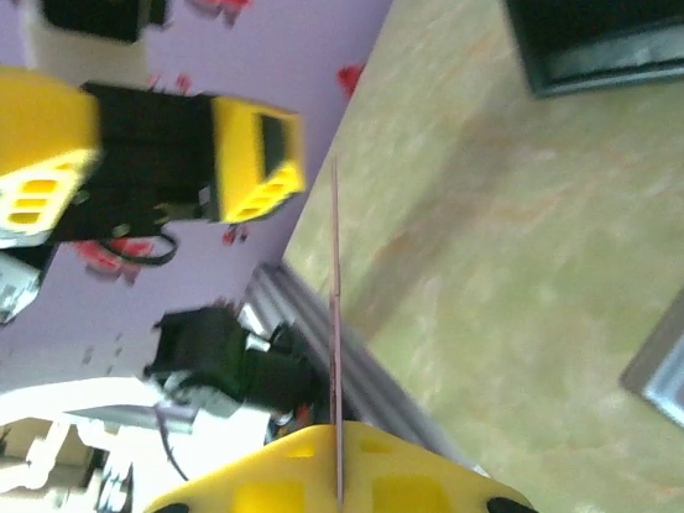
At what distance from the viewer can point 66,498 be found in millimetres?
1143

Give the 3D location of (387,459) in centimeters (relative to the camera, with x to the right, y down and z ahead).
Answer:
(0.7, 3.2, 7.5)

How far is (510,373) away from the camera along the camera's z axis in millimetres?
284

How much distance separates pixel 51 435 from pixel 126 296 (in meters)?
0.63

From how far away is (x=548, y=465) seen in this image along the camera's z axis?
24.5 cm

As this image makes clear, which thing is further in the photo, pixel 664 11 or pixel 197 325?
pixel 197 325

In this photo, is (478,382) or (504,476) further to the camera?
(478,382)

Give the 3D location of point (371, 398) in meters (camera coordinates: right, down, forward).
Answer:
(0.024, 0.117, 0.398)

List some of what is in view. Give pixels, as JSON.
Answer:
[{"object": "card", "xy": [335, 333]}]

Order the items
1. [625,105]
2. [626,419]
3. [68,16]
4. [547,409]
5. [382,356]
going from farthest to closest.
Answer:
[382,356], [625,105], [547,409], [626,419], [68,16]

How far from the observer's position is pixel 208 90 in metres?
0.68

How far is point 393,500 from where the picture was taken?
72 millimetres

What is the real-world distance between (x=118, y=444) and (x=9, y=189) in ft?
3.82

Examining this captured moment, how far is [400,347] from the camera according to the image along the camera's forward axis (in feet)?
1.26

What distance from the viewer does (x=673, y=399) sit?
0.651ft

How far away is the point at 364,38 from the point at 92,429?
1051mm

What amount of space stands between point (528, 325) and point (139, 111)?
237 mm

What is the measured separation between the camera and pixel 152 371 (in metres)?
0.40
